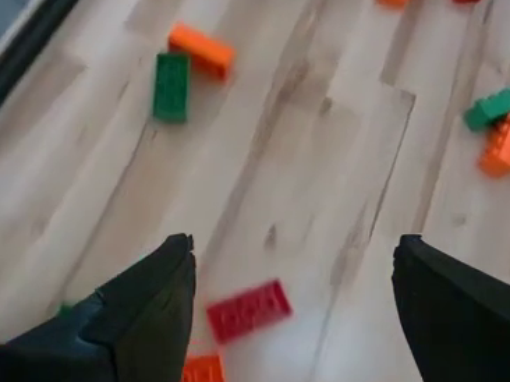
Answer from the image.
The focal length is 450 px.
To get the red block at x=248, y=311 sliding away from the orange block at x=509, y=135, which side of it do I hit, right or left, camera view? Right.
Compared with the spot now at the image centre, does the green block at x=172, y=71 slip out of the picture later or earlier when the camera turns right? Earlier.
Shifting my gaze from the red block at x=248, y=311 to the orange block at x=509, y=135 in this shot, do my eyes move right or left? Right.
